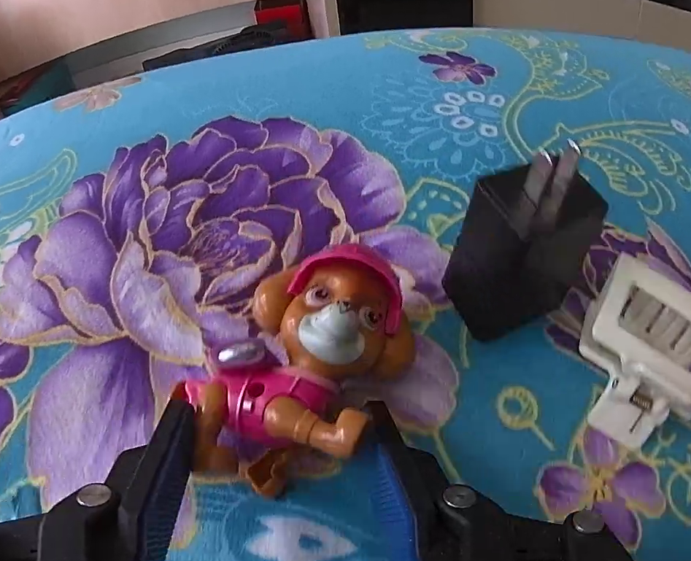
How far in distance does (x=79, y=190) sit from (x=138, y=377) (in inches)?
5.19

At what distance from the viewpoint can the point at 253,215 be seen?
187 millimetres

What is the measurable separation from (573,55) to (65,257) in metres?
0.35

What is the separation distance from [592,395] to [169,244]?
0.17m

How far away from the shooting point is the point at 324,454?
0.400ft

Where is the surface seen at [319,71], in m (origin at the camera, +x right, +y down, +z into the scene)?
(-0.013, -0.134, 0.265)

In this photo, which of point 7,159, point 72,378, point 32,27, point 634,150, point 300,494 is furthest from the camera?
point 32,27

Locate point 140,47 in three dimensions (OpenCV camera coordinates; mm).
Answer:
(-669, -815, 1267)

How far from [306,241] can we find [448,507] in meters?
0.12

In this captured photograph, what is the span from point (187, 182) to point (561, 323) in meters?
0.18

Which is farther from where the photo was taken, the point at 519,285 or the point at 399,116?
the point at 399,116

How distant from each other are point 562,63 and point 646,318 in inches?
8.72

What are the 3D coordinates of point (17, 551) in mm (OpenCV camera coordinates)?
(-55, 48, 51)

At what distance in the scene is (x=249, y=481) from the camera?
113mm

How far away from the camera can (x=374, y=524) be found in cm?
10.8

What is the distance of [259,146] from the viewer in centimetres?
21.8

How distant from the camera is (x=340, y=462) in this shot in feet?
0.40

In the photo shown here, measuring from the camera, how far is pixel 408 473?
0.09 m

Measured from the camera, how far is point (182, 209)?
0.19m

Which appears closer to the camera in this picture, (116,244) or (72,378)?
(72,378)

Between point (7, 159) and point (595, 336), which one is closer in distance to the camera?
point (595, 336)

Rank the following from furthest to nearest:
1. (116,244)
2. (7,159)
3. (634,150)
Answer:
(7,159), (634,150), (116,244)

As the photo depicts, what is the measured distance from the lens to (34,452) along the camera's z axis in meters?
0.12
